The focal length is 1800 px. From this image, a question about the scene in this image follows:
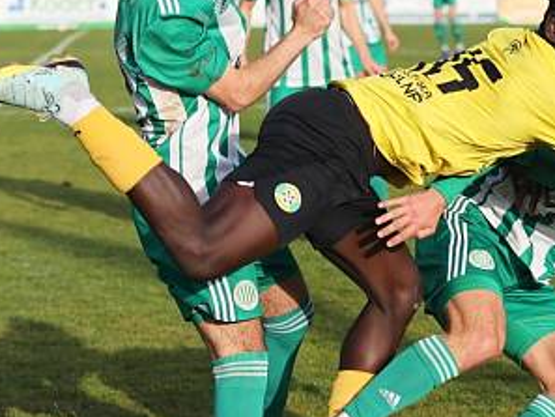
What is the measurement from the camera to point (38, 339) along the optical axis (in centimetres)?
878

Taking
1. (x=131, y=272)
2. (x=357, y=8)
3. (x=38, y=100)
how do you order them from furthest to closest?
(x=357, y=8), (x=131, y=272), (x=38, y=100)

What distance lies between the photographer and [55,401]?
294 inches

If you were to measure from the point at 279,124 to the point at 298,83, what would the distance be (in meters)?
6.76

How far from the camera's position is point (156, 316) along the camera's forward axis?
9.34m

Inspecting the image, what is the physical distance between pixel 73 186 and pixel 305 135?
979 centimetres

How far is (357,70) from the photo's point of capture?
1549 cm

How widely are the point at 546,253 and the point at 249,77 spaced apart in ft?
3.79

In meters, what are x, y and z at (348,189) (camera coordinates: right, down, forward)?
(0.21, -0.06, 5.34)

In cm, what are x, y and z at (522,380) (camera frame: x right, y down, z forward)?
(107, 75, 780)

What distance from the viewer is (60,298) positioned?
992 cm

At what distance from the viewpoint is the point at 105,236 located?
12.2 meters

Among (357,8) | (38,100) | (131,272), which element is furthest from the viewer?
(357,8)

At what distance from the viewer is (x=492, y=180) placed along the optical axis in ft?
19.3

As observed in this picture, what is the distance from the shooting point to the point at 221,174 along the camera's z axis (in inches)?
218

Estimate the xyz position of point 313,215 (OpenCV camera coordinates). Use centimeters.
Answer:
(10, 2, 528)

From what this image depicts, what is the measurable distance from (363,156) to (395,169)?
16 cm

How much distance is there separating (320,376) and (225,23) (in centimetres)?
285

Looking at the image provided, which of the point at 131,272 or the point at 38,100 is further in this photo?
the point at 131,272

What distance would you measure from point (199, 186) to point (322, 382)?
8.46 ft

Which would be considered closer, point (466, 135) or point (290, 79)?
point (466, 135)

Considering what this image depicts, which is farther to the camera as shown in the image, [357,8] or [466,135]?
[357,8]

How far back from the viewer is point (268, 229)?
519 centimetres
